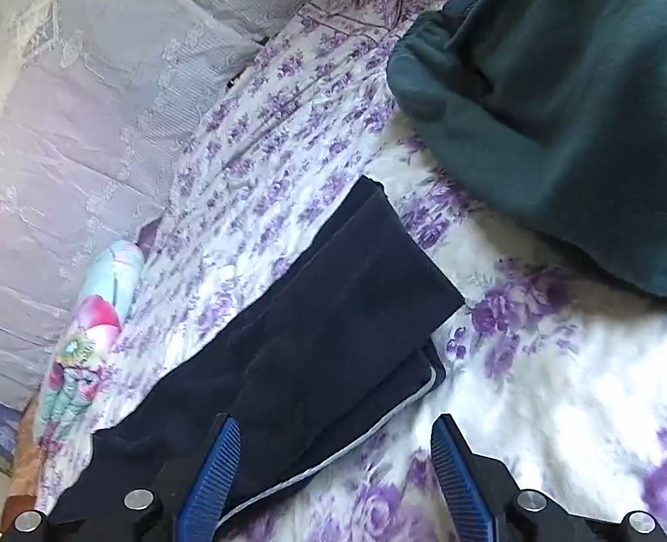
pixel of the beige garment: not in this picture
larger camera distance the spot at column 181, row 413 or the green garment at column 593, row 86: the spot at column 181, row 413
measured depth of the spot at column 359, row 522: 12.2 centimeters
